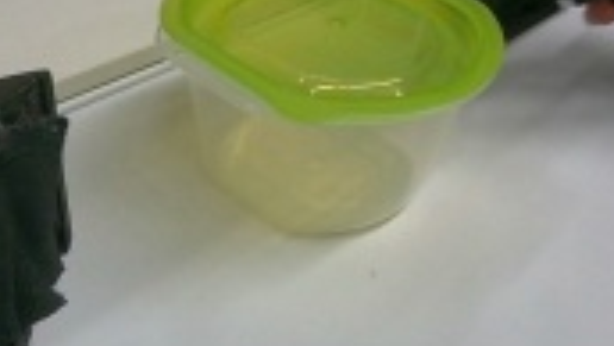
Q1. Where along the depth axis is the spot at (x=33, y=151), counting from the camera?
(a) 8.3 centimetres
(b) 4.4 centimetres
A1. (a)

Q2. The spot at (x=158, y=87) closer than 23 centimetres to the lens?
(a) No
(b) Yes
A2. (a)

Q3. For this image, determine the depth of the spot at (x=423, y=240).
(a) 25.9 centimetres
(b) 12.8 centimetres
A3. (a)

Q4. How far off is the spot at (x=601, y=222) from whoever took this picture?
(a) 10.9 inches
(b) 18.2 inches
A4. (a)

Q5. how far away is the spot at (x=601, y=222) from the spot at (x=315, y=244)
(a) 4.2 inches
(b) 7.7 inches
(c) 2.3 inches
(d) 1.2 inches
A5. (a)

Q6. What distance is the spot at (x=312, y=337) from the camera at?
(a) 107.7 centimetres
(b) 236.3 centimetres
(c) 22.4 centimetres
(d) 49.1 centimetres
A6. (c)

